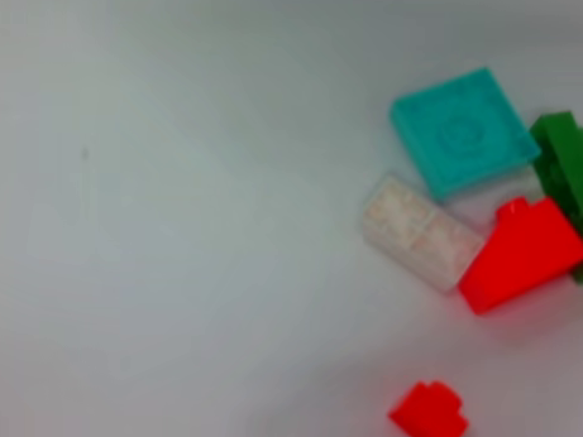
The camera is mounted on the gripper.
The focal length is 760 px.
How long is the red block @ (534, 246) physically?
1.3 inches

